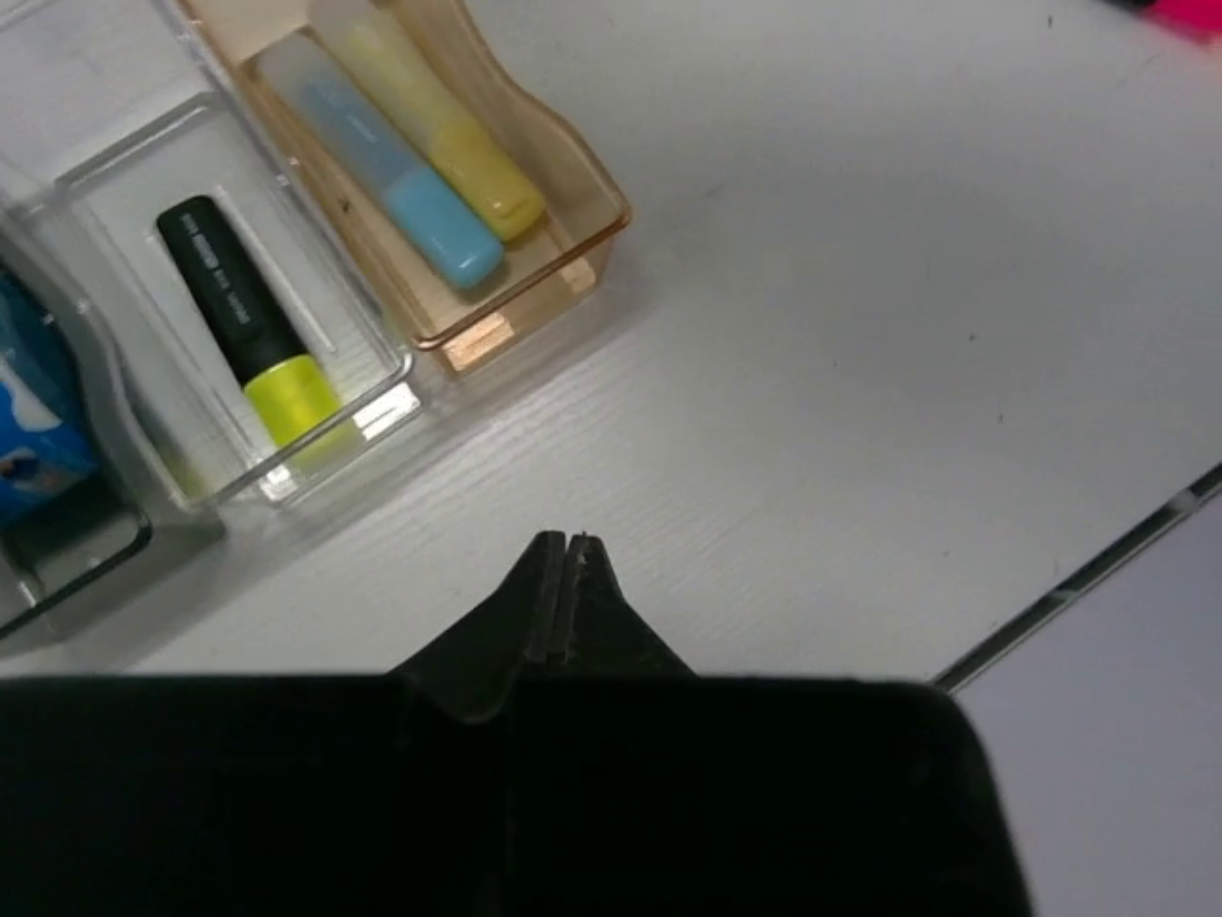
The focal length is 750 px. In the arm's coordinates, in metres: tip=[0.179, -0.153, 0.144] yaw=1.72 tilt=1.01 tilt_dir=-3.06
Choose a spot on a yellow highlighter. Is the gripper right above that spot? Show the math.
Yellow highlighter: at (363, 37)
Going straight down, the gripper lands at: (546, 554)
Gap right in the picture ≈ -0.075 m
Gap up in the picture ≈ 0.201 m
Picture right, in the arm's axes = (cos(yaw), sin(yaw)) = (cos(1.72), sin(1.72)) = (-0.149, 0.989)
Picture up, in the arm's axes = (-sin(yaw), cos(yaw)) = (-0.989, -0.149)
Move = gap right × picture right + gap up × picture up = -0.075 × (-0.149, 0.989) + 0.201 × (-0.989, -0.149) = (-0.188, -0.104) m
Goal = tip + move = (0.179, -0.153) + (-0.188, -0.104) = (-0.009, -0.257) m
Distance to move = √((-0.188)² + (-0.104)²) = 0.215 m
Lined up (within 0.02 m)? 0.215 ≥ 0.02, so no
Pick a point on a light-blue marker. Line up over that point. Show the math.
Light-blue marker: at (430, 214)
Going straight down, the gripper lands at: (546, 554)
Gap right in the picture ≈ -0.045 m
Gap up in the picture ≈ 0.123 m
Picture right, in the arm's axes = (cos(yaw), sin(yaw)) = (cos(1.72), sin(1.72)) = (-0.149, 0.989)
Picture up, in the arm's axes = (-sin(yaw), cos(yaw)) = (-0.989, -0.149)
Move = gap right × picture right + gap up × picture up = -0.045 × (-0.149, 0.989) + 0.123 × (-0.989, -0.149) = (-0.115, -0.063) m
Goal = tip + move = (0.179, -0.153) + (-0.115, -0.063) = (0.064, -0.216) m
Distance to move = √((-0.115)² + (-0.063)²) = 0.131 m
Lined up before moving (within 0.02 m)? 0.131 ≥ 0.02, so no
